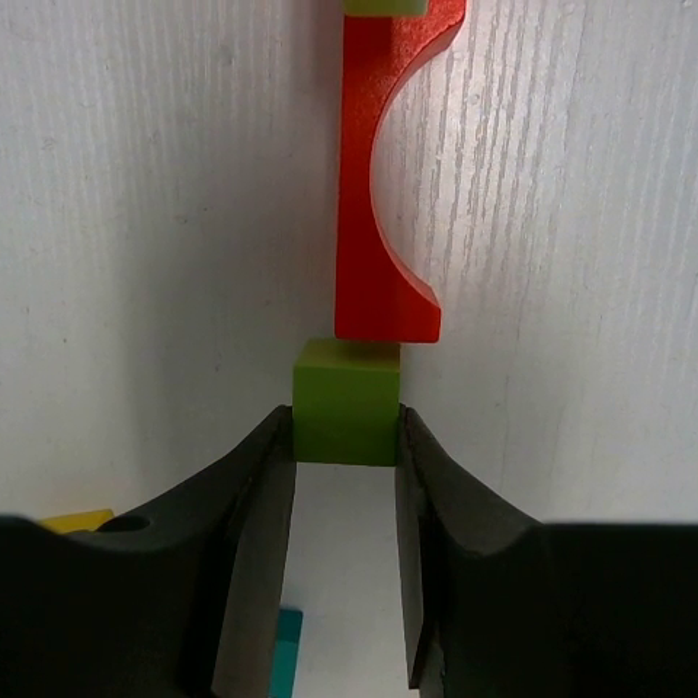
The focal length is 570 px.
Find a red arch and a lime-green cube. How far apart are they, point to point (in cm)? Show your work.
Red arch: at (386, 304), depth ≈ 13.0 cm
Lime-green cube: at (346, 381), depth ≈ 13.2 cm
Gap across the image ≈ 2.0 cm
Depth gap = 13.2 − 13.0 = 0.2 cm
Distance = √(gap across the image² + depth gap²) = √(2.0² + 0.2²) = 2.0 cm
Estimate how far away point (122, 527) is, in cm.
7.3
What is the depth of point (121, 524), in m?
0.075
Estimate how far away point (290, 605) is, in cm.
18.8
